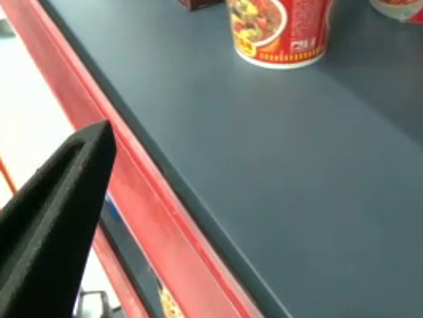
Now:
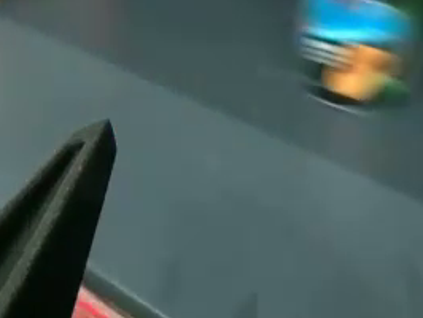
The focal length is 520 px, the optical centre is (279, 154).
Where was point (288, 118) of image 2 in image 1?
out of view
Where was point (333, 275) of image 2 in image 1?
out of view
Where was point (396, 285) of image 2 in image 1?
out of view
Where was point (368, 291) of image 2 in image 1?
out of view
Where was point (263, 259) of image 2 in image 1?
out of view
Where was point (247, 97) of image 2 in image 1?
out of view
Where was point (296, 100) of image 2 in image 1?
out of view
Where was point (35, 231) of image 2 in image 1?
on the gripper
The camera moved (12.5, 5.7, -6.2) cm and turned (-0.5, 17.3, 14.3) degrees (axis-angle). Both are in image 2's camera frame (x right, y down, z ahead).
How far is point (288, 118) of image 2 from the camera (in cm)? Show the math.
In image 1: out of view, so can't triangulate
Estimated depth ≈ 31.0 cm
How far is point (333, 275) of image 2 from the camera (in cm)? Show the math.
In image 1: out of view, so can't triangulate
Estimated depth ≈ 22.5 cm
